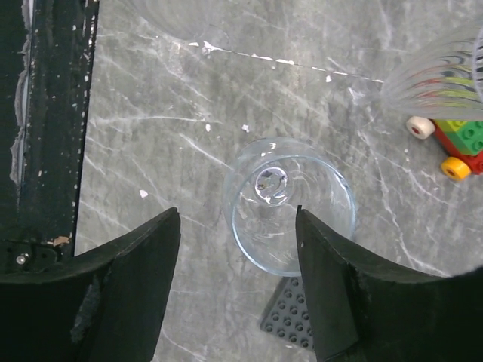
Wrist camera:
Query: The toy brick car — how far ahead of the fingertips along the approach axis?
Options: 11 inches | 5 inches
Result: 5 inches
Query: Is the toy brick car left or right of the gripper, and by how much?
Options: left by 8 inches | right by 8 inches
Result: right by 8 inches
